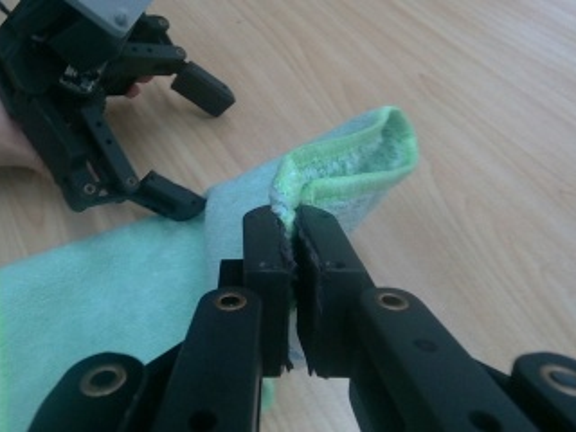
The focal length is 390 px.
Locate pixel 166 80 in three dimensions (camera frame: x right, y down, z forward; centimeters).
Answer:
(-9.8, -10.9, 30.6)

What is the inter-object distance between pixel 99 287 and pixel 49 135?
8.6 centimetres

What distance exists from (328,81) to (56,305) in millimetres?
241

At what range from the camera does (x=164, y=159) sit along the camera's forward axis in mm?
263

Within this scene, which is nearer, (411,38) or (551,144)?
(551,144)

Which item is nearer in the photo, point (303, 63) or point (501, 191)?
point (501, 191)

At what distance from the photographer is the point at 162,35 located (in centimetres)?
24.6

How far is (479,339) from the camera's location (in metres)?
0.204

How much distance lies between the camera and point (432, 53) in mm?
321

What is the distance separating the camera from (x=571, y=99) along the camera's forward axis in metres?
0.293

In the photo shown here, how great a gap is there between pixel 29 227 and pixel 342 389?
0.683 feet

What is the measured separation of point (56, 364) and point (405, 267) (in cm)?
19.3

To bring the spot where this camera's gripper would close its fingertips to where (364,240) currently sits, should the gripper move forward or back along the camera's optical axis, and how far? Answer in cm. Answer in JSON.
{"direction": "forward", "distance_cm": 11.9}

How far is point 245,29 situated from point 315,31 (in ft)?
0.200

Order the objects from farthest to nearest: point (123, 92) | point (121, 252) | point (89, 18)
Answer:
point (123, 92) → point (121, 252) → point (89, 18)

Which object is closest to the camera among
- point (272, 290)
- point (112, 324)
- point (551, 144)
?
point (272, 290)

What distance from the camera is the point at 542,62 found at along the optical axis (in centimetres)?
31.5

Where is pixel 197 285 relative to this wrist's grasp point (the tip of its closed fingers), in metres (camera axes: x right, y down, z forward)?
(-0.049, 0.032, 0.102)

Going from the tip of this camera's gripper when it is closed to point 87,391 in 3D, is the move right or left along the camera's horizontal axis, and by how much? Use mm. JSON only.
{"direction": "left", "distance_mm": 25}

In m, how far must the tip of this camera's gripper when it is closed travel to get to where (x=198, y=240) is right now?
0.125

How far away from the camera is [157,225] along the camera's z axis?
0.760ft

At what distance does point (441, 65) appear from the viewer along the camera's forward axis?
1.028 ft

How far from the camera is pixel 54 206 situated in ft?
0.790

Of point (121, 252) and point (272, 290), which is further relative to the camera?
point (121, 252)

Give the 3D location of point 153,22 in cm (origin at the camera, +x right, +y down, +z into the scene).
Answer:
(-8.5, -12.3, 24.0)

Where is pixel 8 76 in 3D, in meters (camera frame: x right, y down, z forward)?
(-0.135, -0.067, 0.176)

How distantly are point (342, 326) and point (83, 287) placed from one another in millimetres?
185
